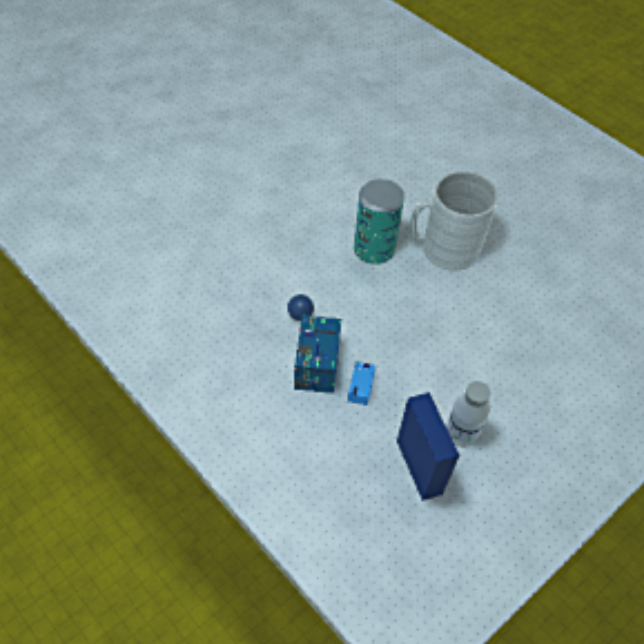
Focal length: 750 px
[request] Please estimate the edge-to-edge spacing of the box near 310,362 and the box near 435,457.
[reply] 11.1 cm
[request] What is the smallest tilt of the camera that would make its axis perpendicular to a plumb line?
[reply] 54°
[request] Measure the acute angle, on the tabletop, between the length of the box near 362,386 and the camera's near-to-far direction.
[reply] 10°
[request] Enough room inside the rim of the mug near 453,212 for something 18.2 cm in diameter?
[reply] No
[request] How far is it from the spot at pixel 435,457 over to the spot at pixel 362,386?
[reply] 19.2 cm
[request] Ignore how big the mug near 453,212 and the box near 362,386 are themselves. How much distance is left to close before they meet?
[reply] 22.5 cm
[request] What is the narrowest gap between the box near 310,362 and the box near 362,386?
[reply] 2.1 cm
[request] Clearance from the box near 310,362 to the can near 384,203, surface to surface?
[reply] 15.7 cm
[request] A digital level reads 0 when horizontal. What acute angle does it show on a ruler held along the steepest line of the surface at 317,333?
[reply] 0°
